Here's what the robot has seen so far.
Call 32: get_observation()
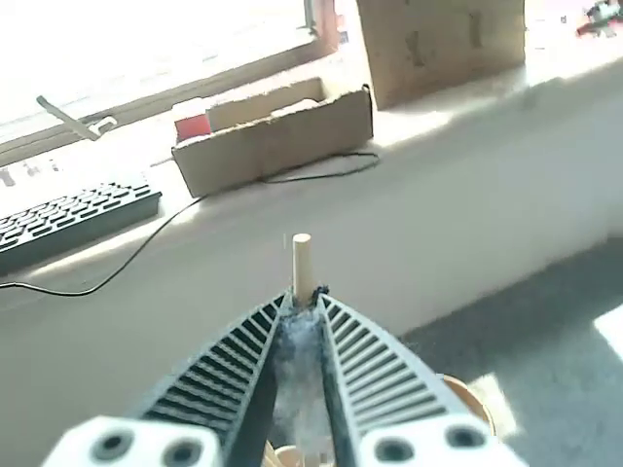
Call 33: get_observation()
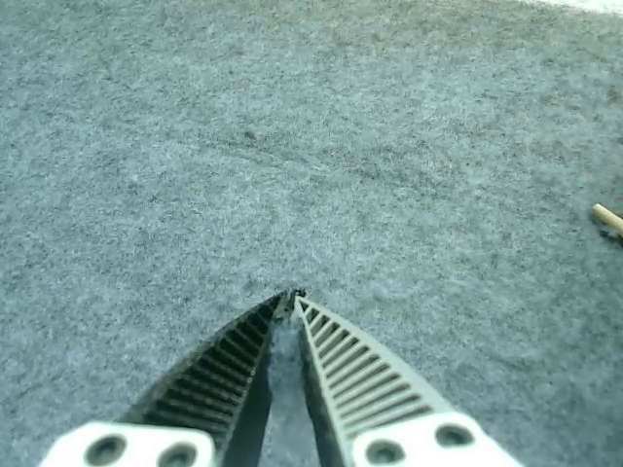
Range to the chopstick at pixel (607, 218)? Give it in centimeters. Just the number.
17.5
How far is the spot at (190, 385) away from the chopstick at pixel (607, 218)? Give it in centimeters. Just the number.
17.0
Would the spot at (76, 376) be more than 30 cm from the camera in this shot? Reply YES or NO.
NO.
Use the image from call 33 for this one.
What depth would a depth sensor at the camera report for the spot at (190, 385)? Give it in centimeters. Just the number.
9.1
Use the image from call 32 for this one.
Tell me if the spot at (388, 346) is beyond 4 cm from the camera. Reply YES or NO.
YES.
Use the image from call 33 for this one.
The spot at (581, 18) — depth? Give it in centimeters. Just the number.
23.5
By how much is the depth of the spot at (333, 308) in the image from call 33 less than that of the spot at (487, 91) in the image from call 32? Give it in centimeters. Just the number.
32.1
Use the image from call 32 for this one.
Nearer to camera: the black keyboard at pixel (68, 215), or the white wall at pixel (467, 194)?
black keyboard
